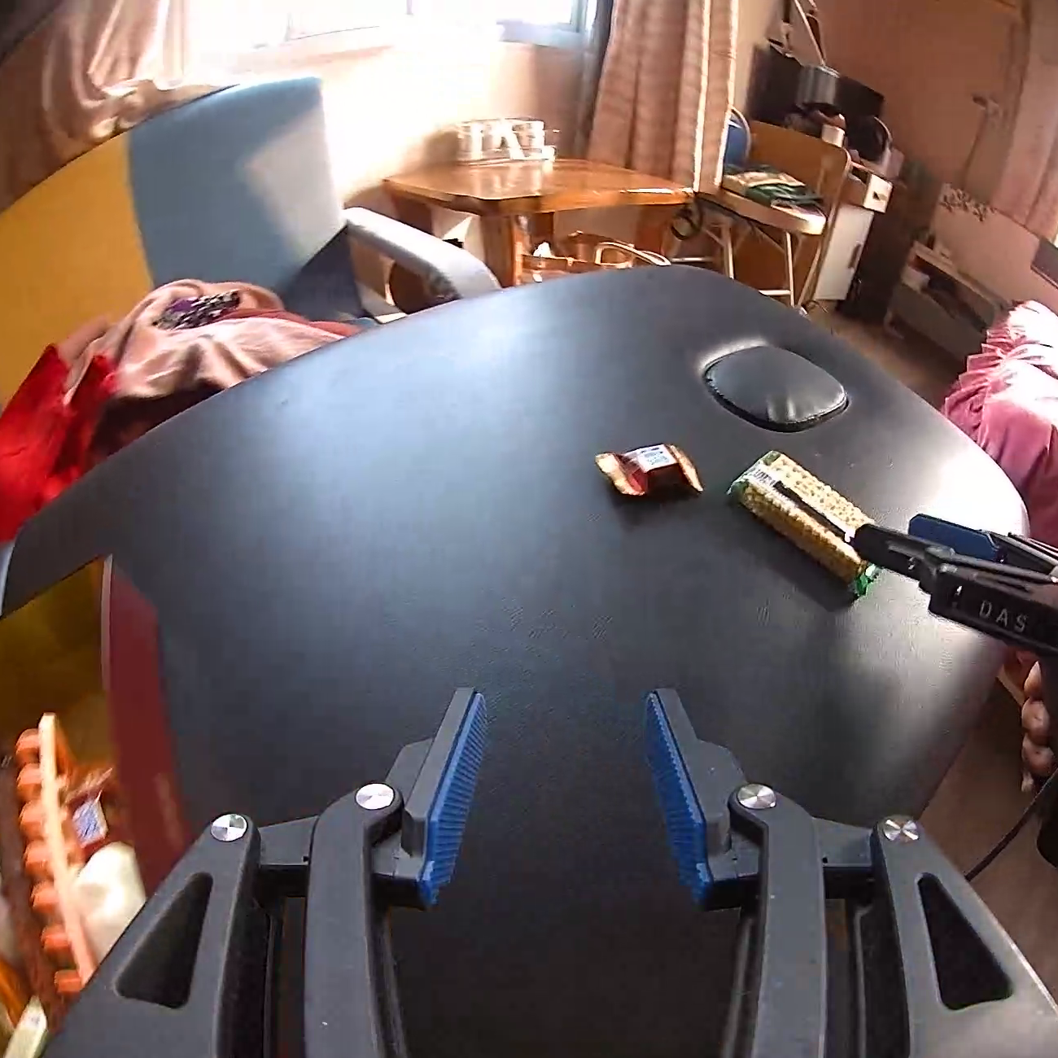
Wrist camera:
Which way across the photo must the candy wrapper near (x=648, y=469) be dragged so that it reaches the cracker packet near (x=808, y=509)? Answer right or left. Right
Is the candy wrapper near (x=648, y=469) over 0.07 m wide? No
